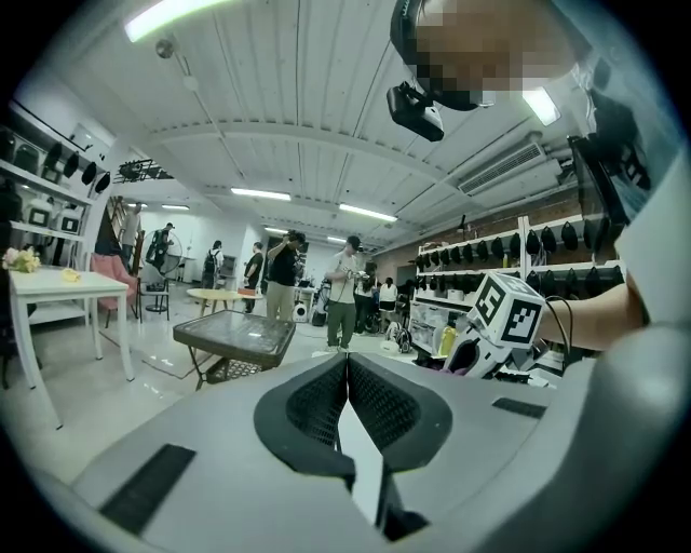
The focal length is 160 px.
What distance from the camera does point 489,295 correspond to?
0.594 feet

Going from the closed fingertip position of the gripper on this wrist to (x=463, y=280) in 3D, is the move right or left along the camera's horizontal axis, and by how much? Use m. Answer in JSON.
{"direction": "right", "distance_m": 1.671}

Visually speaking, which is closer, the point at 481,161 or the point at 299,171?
the point at 481,161

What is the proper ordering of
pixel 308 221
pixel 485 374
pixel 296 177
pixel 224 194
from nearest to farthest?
pixel 485 374 < pixel 296 177 < pixel 224 194 < pixel 308 221

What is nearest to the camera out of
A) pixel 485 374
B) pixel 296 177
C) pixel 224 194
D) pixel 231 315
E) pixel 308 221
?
pixel 485 374

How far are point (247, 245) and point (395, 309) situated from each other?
4.804 metres

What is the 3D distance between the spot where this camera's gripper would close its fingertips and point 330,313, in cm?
219.1

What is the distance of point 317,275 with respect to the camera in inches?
207.42

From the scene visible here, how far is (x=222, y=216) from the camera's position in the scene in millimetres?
4278

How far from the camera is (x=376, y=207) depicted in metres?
3.809

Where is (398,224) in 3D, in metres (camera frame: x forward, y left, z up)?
(4.243, -1.481, 1.360)

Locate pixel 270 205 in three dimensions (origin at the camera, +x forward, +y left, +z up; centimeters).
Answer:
(427.6, 212.1, 195.9)

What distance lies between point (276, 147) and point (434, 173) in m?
2.456

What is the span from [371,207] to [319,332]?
10.213 ft

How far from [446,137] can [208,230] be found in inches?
238.45

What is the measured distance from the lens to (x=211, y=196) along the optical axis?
3370 mm

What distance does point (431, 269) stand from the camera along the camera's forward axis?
2.996 meters

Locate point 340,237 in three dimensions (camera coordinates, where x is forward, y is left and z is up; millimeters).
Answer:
(5302, 128, 1214)

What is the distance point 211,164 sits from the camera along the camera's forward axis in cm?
236.9

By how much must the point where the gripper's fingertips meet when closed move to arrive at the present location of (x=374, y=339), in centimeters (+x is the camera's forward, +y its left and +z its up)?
(303.1, -58.7, -127.2)

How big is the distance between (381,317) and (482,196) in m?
3.263

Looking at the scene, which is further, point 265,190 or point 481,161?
point 265,190

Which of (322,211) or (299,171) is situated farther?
(322,211)

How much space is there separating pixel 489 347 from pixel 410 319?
10.494ft

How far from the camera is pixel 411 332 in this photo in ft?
9.886

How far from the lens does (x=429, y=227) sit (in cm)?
403.0

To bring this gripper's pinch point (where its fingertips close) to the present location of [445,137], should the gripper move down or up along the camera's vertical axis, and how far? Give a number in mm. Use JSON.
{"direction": "up", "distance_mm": 1741}
